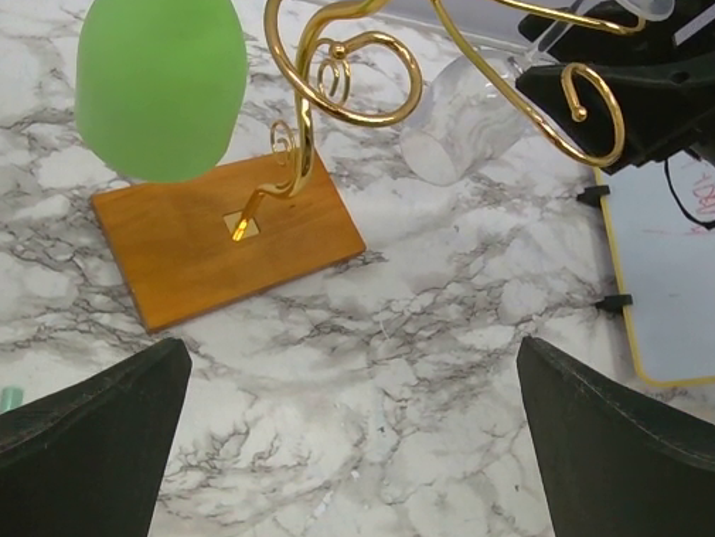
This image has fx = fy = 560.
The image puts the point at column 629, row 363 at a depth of 0.655 meters.
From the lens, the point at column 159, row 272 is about 0.450 meters away.
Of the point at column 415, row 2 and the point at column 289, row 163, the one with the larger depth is the point at column 415, row 2.
